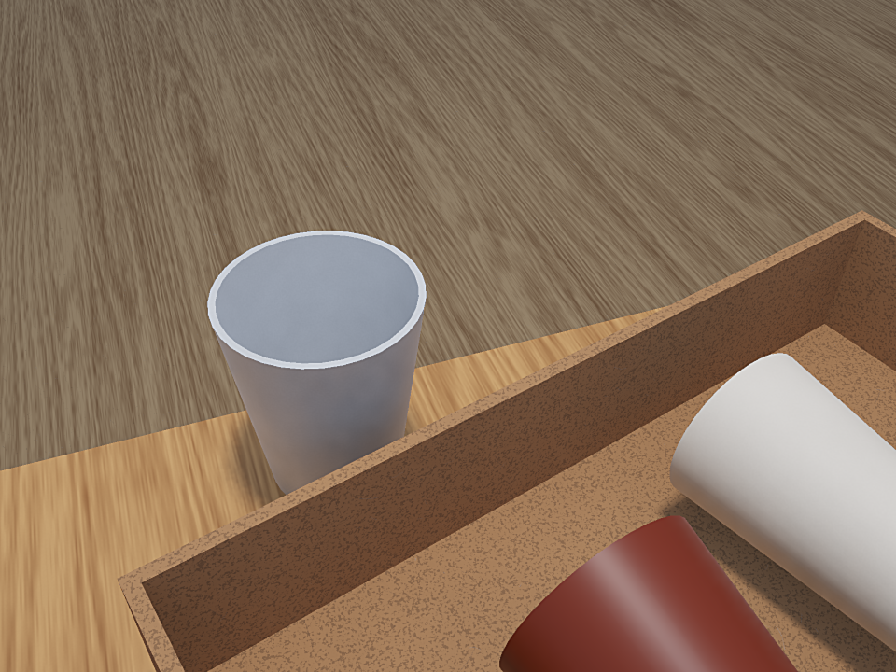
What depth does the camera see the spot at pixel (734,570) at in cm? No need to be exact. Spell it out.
Thirty-nine centimetres
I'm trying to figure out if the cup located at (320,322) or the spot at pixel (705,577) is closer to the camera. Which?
The spot at pixel (705,577)
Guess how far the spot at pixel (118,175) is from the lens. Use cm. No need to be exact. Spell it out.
Two hundred six centimetres
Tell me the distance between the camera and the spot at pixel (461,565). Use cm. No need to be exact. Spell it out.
Thirty-nine centimetres
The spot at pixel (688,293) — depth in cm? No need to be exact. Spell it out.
One hundred seventy-six centimetres
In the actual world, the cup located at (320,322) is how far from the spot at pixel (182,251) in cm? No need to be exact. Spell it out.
One hundred fifty-one centimetres
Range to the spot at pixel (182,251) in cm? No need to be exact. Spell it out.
One hundred eighty-five centimetres
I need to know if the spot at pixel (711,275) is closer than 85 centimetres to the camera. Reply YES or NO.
NO
